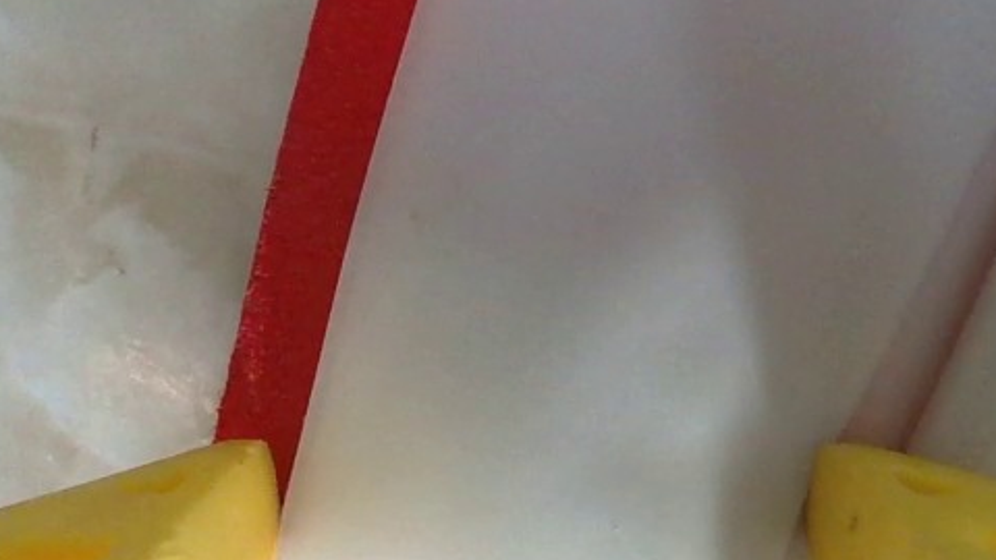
> Does the hand's line of travel pass the half-hidden card holder at <667, 187> at a distance of 50 millimetres or less?
(A) Yes
(B) No
(A)
> What's the approach-axis offset to the half-hidden card holder at <667, 187> from the fingertips?
9 millimetres
